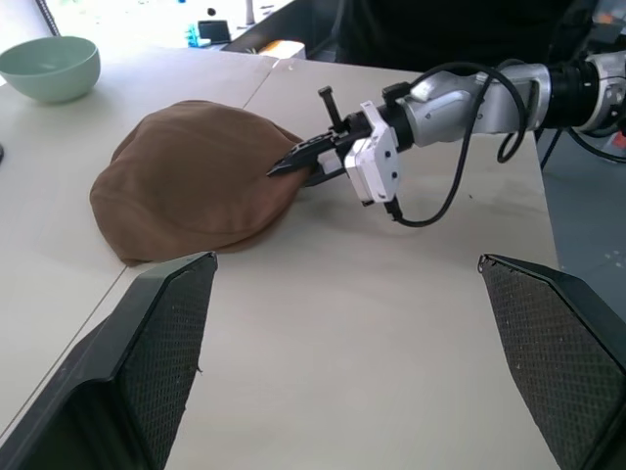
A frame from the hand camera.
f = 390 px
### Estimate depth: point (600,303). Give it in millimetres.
69mm

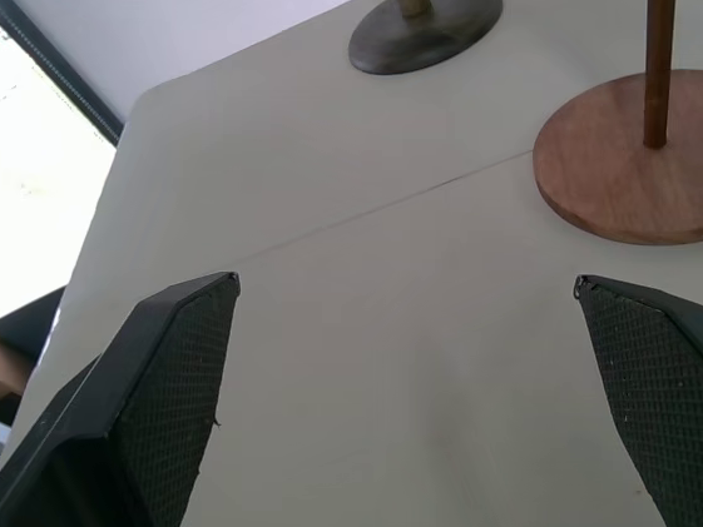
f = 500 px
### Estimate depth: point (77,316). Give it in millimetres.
431mm

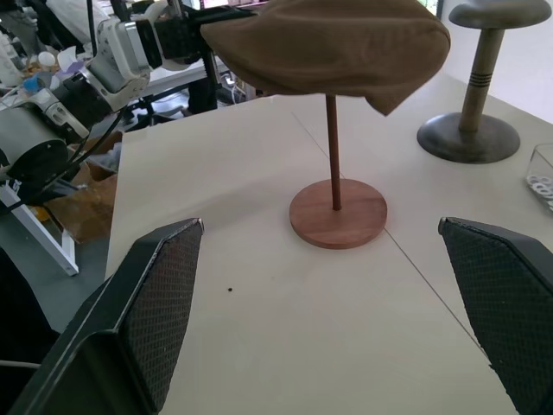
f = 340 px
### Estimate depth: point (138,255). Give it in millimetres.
72mm

